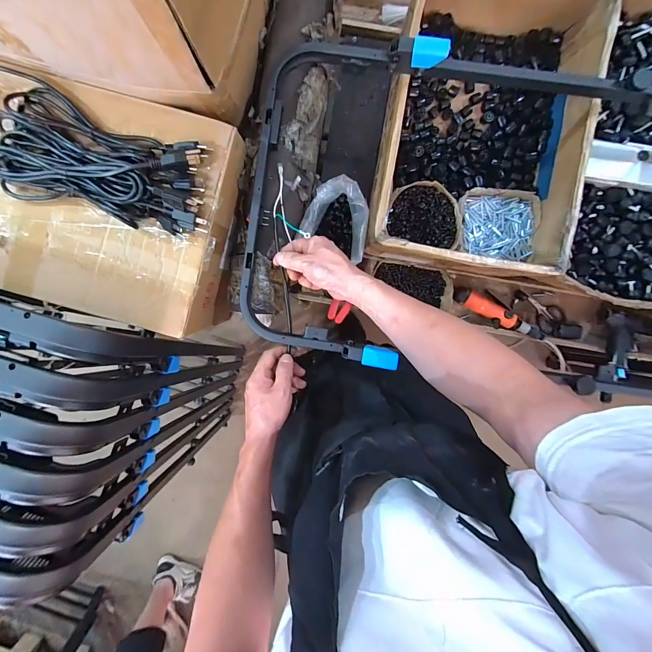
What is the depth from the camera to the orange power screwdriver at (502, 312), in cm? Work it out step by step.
Edges: (453, 290), (543, 338)
True span parallel to the image plane ≈ 23.8 cm
Apparent span = √((543 - 453)² + (338 - 290)²) = 102 px
Focal length ≈ 320 px
Distance = focal length · true span / apparent span = 320 · 23.8 / 102 = 74.7 cm
